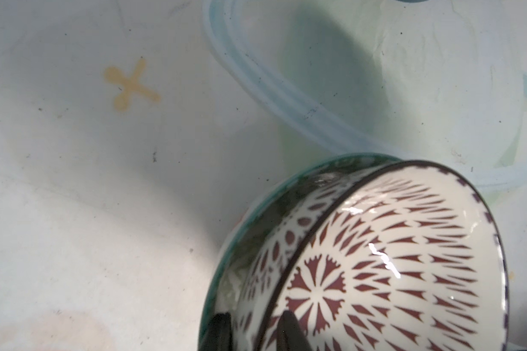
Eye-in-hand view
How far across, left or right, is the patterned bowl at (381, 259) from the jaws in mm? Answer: Right 60 mm.
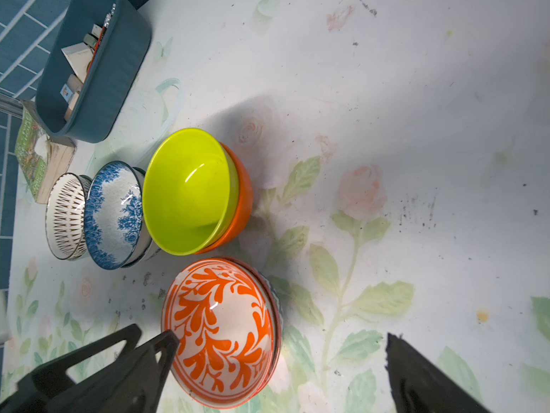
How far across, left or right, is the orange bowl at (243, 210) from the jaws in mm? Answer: Left 24 mm.
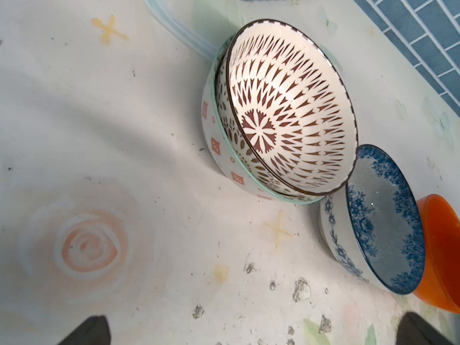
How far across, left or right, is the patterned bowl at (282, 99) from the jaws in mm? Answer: Right 26 mm.
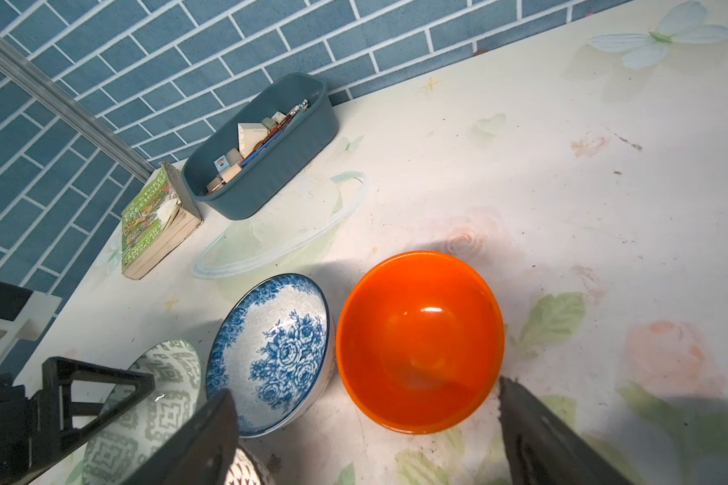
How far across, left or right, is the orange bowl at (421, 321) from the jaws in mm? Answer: Right 47 mm.
